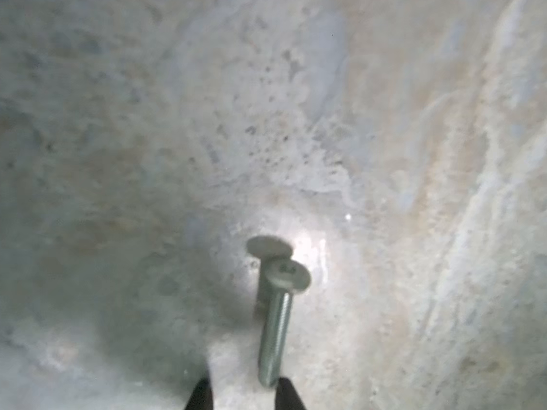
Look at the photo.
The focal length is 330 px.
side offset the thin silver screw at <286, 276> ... 1.0 cm to the right
